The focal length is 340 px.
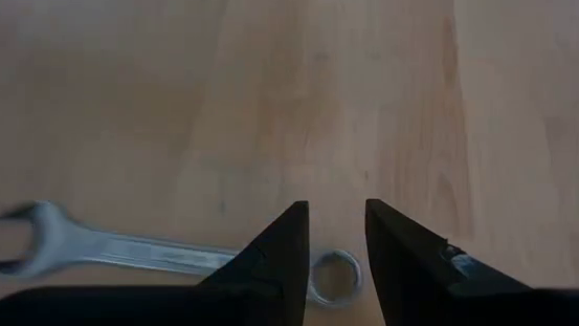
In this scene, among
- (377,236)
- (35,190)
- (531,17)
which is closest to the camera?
(377,236)

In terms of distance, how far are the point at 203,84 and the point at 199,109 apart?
0.01 m

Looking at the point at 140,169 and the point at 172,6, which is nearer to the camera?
the point at 140,169

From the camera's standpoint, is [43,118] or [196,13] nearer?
[43,118]

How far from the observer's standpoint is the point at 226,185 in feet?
0.49

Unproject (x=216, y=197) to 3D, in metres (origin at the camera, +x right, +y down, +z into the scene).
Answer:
(-0.032, 0.015, 0.148)

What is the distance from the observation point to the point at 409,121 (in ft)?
0.55

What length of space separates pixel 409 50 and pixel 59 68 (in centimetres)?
18.1

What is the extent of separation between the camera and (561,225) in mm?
151

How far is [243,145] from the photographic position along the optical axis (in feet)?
0.52

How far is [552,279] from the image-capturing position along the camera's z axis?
0.465ft

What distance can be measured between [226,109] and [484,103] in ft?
0.44

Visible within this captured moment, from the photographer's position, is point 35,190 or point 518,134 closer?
point 35,190

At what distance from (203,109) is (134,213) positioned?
5.6 cm

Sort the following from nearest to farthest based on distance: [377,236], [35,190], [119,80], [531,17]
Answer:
[377,236]
[35,190]
[119,80]
[531,17]

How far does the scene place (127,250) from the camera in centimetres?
13.9

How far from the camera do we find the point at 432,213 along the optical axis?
0.493 ft

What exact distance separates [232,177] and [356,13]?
119 millimetres

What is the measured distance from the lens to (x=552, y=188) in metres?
0.16

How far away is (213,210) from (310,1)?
130 millimetres

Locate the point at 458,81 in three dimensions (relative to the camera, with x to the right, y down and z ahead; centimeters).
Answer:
(9.1, -4.4, 17.8)

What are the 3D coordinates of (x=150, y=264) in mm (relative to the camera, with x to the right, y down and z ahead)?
(-55, 40, 137)

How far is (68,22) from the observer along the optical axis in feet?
0.59
